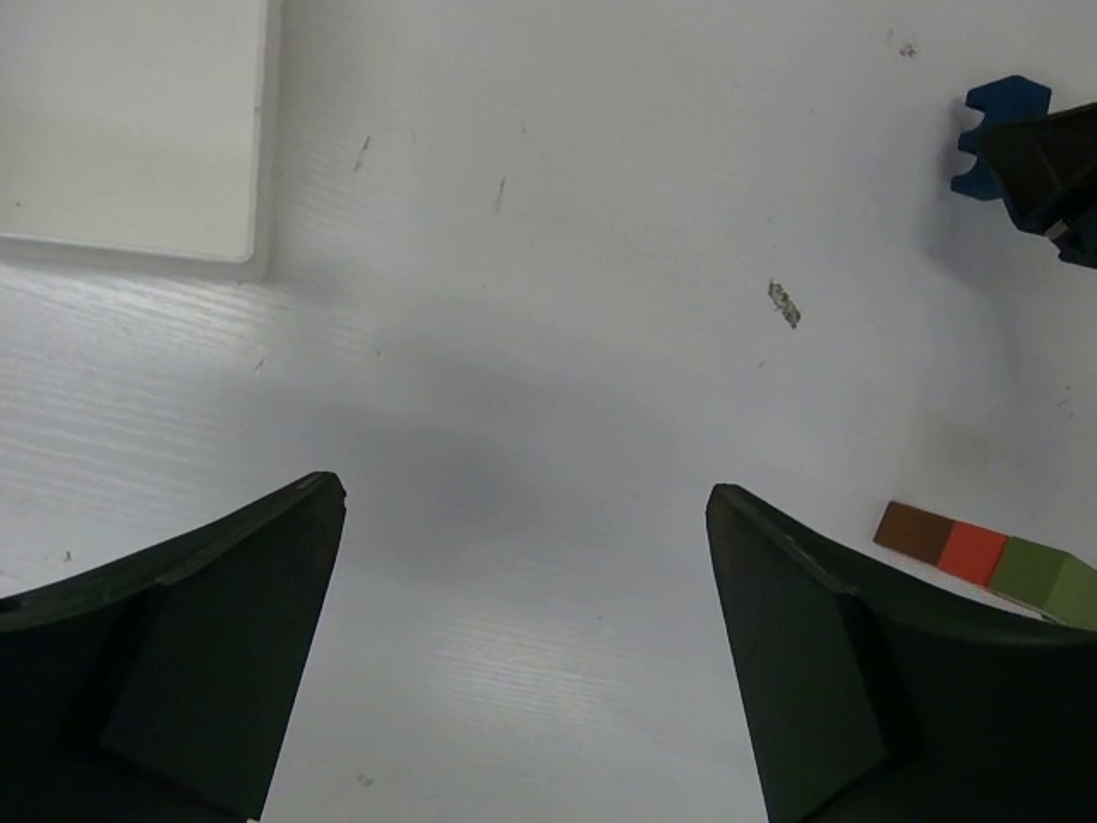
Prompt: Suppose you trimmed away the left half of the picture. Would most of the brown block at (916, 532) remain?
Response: yes

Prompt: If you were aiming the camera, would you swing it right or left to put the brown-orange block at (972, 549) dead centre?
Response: right

